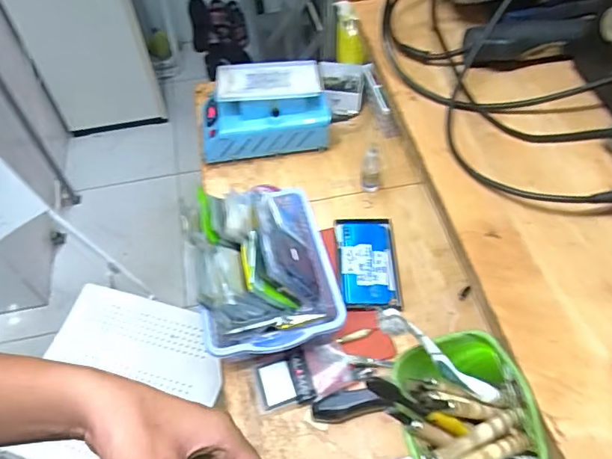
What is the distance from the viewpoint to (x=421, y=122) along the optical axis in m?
0.46

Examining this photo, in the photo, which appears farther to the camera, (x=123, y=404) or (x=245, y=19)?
(x=245, y=19)

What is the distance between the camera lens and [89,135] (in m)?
2.08

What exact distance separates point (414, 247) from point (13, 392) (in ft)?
2.13

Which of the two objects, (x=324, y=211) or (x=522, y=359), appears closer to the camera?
(x=522, y=359)

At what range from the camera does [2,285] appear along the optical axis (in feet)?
5.11

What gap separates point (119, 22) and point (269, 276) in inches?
56.61

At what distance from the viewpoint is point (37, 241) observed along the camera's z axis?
1692 millimetres

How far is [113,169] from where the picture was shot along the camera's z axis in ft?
6.52

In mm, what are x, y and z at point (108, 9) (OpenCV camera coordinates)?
(-676, -752, 1699)

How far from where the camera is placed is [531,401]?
311mm

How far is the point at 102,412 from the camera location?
325 millimetres

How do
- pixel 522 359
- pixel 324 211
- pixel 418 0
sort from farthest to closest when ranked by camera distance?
pixel 324 211
pixel 418 0
pixel 522 359

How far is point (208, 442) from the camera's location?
337mm

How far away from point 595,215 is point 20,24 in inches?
73.94

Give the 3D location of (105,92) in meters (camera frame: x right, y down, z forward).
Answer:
(-0.769, -0.526, 1.906)

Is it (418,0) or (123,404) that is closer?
(123,404)

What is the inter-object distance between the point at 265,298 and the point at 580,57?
491mm

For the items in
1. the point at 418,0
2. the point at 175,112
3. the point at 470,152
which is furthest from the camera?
the point at 175,112

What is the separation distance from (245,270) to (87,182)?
1445mm

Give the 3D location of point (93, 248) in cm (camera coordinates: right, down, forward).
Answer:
(-75.7, 6.8, 176.9)

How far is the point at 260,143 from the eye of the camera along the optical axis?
968 mm

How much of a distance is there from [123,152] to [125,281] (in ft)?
3.52
